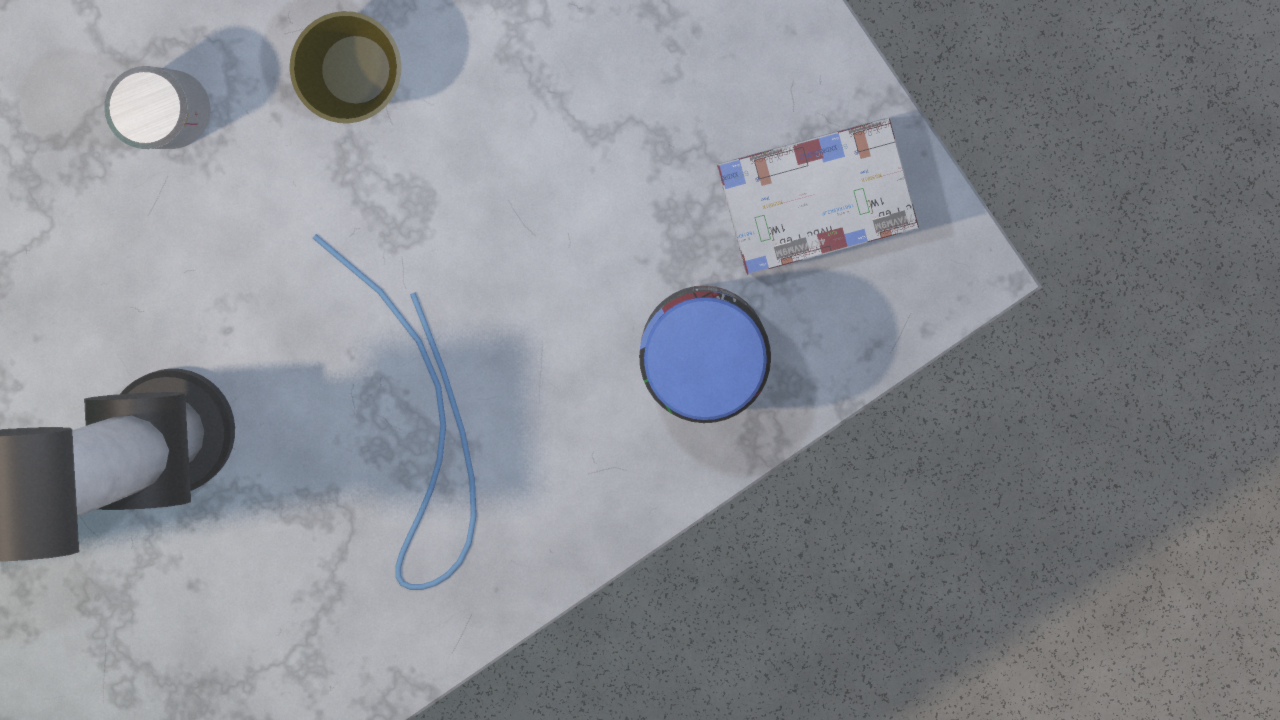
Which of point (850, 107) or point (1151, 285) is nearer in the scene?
point (850, 107)

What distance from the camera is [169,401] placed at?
2.431m

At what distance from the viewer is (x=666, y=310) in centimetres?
250.7

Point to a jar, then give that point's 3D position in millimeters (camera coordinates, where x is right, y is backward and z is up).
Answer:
[704,354], at (41, -2491, 4)

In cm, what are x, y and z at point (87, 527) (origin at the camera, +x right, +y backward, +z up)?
(-37.4, -263.7, -11.3)

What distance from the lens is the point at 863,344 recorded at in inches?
103.37

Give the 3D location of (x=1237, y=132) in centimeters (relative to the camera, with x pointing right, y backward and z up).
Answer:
(54.0, -352.4, 20.6)

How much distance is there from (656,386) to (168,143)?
35.0 cm

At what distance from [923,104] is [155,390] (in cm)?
112.3

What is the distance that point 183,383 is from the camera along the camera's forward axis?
2.596 m

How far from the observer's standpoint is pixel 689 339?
249.1 cm

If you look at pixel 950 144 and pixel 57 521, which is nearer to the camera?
pixel 57 521

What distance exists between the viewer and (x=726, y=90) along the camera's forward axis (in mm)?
2617

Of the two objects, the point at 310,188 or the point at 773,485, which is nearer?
the point at 310,188

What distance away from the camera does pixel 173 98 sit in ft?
8.158

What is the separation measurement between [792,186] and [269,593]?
45.2 centimetres

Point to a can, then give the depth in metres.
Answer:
(156, 108), 2.487 metres

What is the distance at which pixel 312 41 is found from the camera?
2560 mm

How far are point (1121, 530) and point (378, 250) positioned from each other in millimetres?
1130
